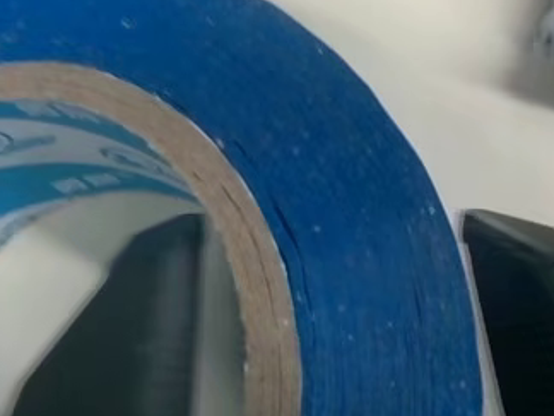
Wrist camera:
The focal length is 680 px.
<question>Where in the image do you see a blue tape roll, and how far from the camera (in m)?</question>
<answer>(361,285), 0.079 metres</answer>
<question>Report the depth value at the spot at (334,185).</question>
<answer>0.084 metres</answer>
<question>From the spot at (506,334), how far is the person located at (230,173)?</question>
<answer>not in the image</answer>
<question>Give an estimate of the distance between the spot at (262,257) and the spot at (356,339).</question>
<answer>0.015 metres</answer>
